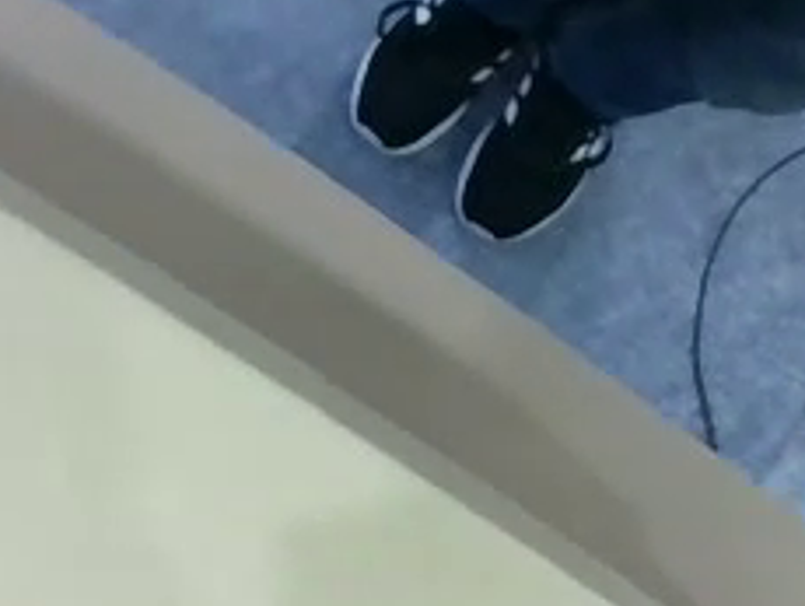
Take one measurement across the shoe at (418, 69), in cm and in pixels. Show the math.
Physical size ≈ 10.2 cm
Edge pixels: (379, 39), (468, 107)
Size in the image = √((468 − 379)² + (107 − 39)²) = 112 px
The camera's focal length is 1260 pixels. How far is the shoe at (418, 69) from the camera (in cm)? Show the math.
Depth = focal length × physical size / size in the image = 1260 × 10.2 / 112 = 114.8 cm
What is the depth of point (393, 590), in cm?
16.9
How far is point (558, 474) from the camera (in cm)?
29.2
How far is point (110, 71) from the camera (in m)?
0.278
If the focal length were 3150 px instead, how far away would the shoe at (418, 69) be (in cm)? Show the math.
Depth = focal length × physical size / size in the image = 3150 × 10.2 / 112 = 286.9 cm
